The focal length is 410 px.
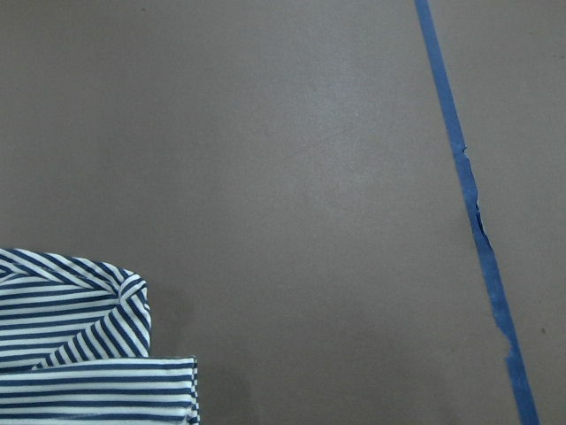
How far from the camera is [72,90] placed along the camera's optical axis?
29.7 centimetres

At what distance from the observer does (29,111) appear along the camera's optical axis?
11.47 inches

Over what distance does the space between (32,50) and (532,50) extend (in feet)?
1.233

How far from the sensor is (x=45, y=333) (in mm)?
236

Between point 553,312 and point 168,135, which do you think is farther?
point 168,135

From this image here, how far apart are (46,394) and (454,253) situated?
0.246 metres

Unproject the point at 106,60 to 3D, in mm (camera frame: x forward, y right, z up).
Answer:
(305, -133, 112)

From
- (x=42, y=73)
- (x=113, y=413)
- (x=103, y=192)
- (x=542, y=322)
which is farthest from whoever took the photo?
(x=42, y=73)

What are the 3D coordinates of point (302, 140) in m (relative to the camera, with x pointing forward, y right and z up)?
(0.282, 0.012, 0.049)

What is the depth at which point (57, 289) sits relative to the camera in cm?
24.3

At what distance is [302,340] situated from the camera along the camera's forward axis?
0.785 ft

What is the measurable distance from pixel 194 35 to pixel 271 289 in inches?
7.91

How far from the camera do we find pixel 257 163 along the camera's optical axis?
27.7 centimetres

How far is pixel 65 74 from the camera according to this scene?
30.1 centimetres

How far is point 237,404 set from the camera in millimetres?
229

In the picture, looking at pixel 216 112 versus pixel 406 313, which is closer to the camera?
pixel 406 313

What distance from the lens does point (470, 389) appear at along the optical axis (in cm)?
23.0

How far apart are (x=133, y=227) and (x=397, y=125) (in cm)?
19.0

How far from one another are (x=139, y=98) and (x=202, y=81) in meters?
0.046

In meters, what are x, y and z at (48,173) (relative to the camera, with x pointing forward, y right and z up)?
(0.275, -0.159, 0.026)

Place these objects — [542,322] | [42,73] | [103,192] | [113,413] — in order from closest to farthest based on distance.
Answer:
1. [113,413]
2. [542,322]
3. [103,192]
4. [42,73]

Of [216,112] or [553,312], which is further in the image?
[216,112]

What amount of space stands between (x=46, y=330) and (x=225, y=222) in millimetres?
121
